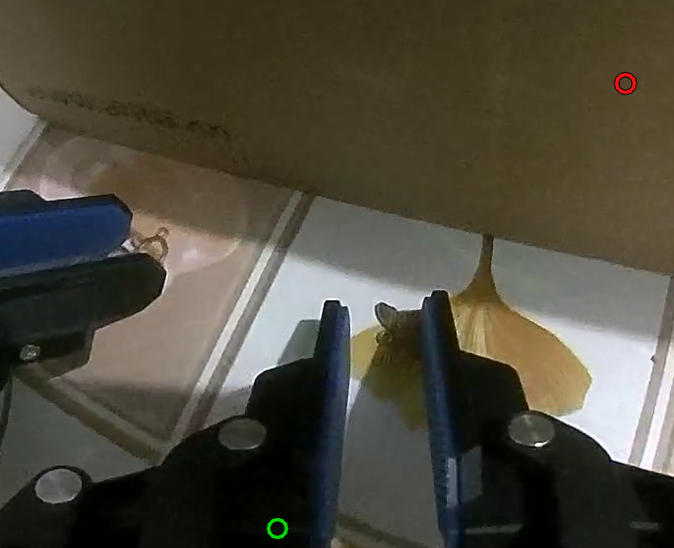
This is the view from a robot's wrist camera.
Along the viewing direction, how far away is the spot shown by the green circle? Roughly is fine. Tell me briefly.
Looks like 0.07m.
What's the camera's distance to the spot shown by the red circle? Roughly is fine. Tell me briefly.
Somewhere near 0.07m.
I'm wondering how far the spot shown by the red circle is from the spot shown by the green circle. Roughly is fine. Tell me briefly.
Estimated: 0.08m.
